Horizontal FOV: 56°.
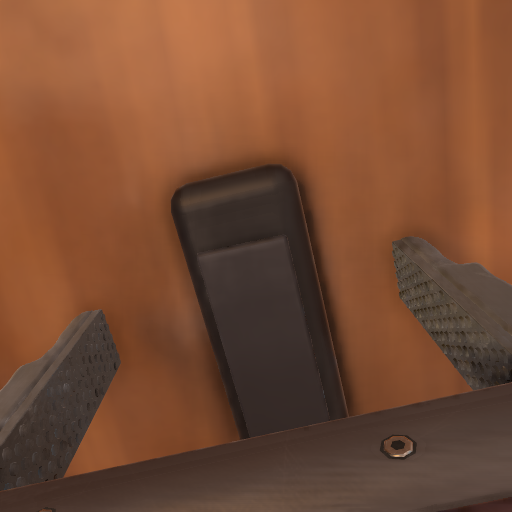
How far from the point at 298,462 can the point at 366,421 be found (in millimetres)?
12

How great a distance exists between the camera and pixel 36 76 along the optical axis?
0.610 ft

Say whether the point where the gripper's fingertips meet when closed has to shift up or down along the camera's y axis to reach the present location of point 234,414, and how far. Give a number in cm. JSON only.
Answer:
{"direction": "down", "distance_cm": 5.0}

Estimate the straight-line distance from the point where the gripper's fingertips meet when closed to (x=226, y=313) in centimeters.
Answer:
1.1

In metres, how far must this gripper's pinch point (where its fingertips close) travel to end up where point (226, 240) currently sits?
0.026

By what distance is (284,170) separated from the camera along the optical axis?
177 mm

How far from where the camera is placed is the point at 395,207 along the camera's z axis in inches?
7.52

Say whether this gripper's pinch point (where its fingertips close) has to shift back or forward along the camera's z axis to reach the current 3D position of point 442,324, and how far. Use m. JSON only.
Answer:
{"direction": "back", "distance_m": 0.047}

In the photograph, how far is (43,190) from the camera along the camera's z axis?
0.656ft

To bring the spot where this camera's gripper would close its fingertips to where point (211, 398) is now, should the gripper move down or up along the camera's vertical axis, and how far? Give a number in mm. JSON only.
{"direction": "down", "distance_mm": 48}

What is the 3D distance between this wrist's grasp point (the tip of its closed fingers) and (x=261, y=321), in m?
0.009

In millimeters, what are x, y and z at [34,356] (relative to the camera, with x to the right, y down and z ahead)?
(-103, 47, 226)

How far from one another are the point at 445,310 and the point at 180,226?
9.8 cm

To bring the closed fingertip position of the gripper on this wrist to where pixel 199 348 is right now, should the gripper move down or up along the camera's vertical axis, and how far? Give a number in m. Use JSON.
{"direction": "down", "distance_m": 0.023}

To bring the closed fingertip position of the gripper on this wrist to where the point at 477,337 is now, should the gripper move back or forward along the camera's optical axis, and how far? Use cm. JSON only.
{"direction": "back", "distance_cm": 7.3}

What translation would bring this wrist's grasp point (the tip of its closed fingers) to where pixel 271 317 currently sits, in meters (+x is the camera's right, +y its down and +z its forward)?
(0.008, 0.005, 0.002)

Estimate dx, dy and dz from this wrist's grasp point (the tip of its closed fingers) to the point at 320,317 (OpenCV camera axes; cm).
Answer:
(2.7, 0.6, 0.7)

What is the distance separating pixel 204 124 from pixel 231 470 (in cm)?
14.5

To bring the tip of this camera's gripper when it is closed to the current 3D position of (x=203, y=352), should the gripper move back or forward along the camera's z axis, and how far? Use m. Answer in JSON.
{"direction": "forward", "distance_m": 0.033}

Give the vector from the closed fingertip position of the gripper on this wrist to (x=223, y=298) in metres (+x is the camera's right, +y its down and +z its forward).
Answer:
(-0.011, -0.002, 0.001)
